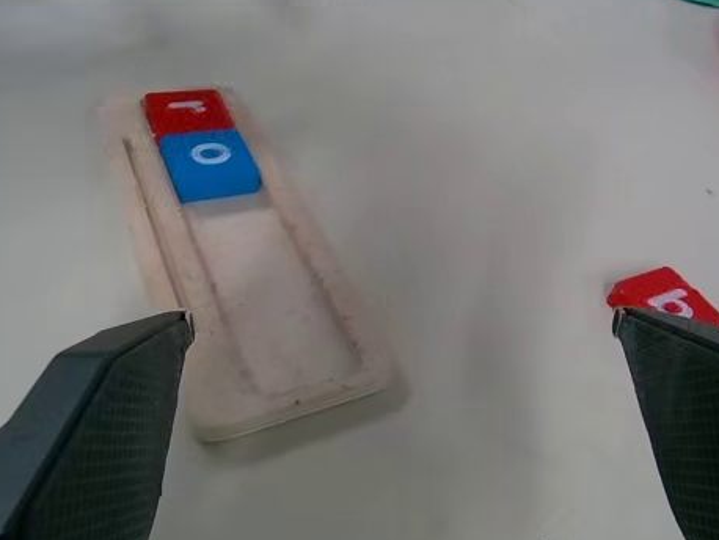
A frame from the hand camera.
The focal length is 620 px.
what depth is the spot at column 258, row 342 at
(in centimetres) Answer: 18.6 cm.
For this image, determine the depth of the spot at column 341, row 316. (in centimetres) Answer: 19.8 cm.
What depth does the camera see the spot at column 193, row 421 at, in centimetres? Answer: 16.6 cm.
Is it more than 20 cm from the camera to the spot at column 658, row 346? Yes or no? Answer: No.
